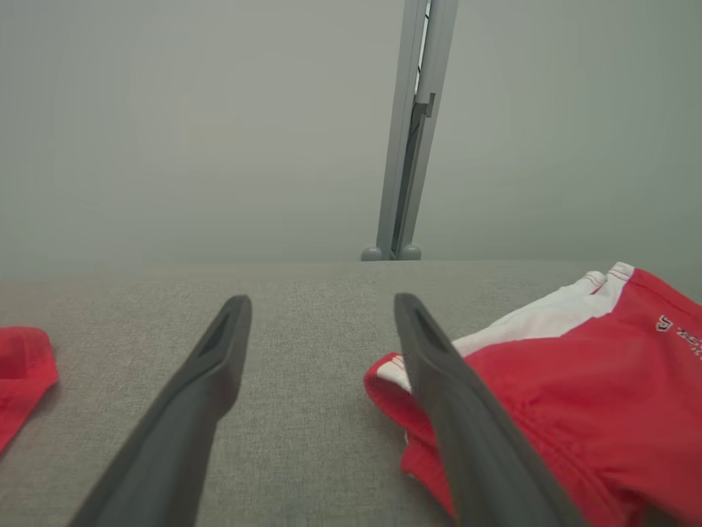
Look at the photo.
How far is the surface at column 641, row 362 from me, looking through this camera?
9 in
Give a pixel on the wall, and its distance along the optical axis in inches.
column 80, row 109, 20 in
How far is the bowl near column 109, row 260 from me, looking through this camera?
I can't tell, because I don't see any bowl.
